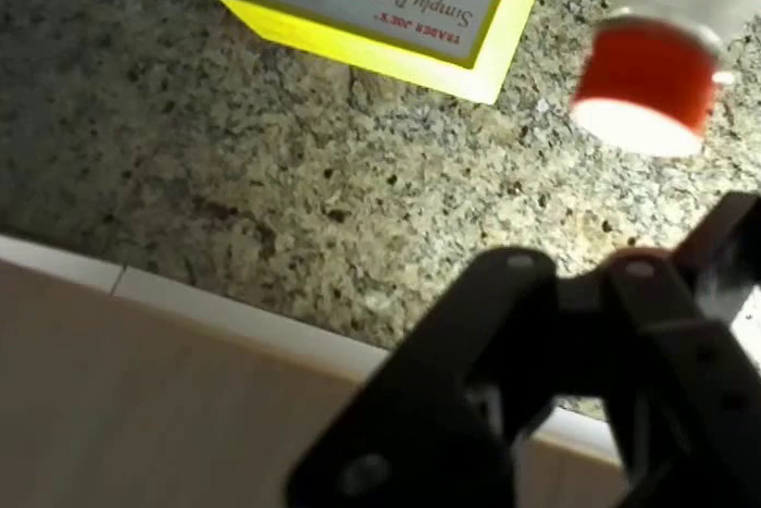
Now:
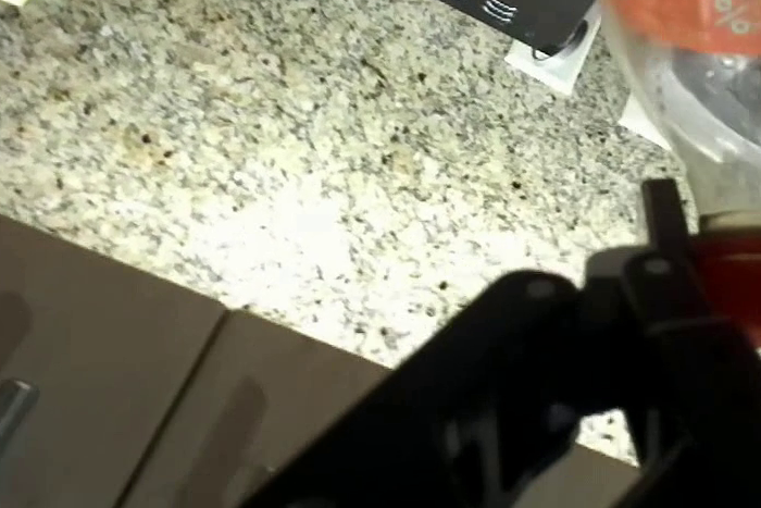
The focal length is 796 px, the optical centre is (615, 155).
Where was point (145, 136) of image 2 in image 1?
[604, 223]
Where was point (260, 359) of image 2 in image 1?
out of view
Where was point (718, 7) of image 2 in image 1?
moved
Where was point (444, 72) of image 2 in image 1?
out of view
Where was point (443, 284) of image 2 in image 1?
out of view
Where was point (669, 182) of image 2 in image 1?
moved
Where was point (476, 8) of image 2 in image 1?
out of view
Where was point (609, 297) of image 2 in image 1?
on the gripper
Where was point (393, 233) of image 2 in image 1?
out of view
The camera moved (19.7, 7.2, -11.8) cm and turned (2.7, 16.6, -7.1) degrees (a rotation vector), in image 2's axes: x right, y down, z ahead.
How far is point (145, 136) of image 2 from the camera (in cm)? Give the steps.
Same point in image 1: (604, 223)
Lens distortion: small
With the camera's turn undone = (604, 223) rotated by (-2.7, -16.6, 7.1) degrees = (354, 249)
Parallax in x = 354 − 145 = 209 px
Pixels from centre = 354 − 615 = -261 px
Depth = (focal length × move right − pixels from centre × move ahead) / parallax = (796 × 19.7 − (-261) × (-11.8)) / 209 = (15681.2 − 3079.8) / 209 = 12601.4 / 209 = 60.3 cm
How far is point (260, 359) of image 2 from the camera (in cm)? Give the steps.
Same point in image 1: out of view, so can't triangulate
Depth ≈ 33.7 cm
